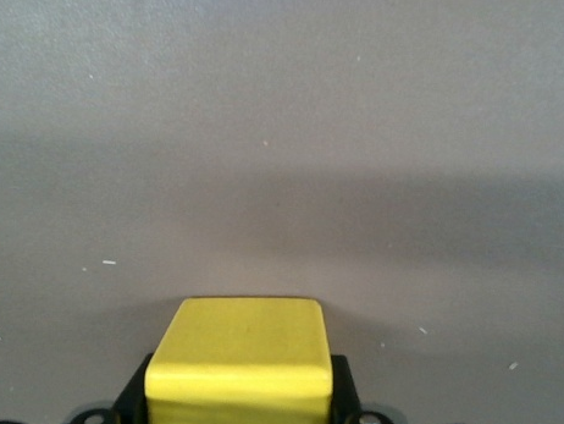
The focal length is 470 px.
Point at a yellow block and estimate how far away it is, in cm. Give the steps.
Location: (237, 381)
Opposite edges: (148, 399), (330, 399)
Size in the image = 330 - 148 = 182 px
True size ≈ 4.8 cm
Distance = focal length * true size / size in the image = 470 * 4.8 / 182 = 12.4 cm
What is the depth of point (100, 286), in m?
0.17
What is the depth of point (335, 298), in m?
0.17
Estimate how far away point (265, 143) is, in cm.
15.9
